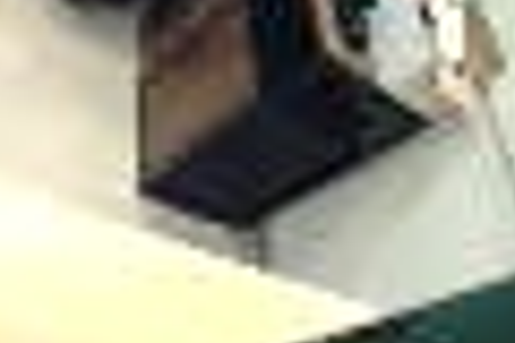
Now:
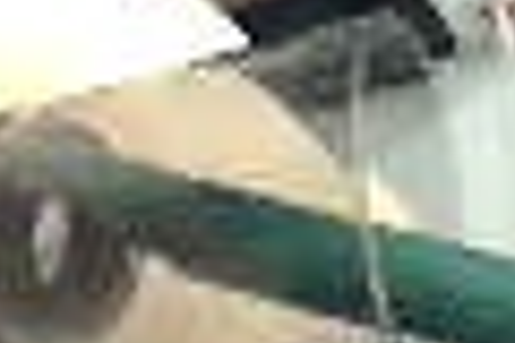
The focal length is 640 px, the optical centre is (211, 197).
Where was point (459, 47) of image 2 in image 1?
[424, 121]
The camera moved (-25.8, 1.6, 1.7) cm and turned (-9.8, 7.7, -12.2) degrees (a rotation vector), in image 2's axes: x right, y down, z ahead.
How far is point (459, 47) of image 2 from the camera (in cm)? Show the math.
Match in image 1: (424, 121)
Lens distortion: too large to triangulate
Depth ≈ 160.6 cm
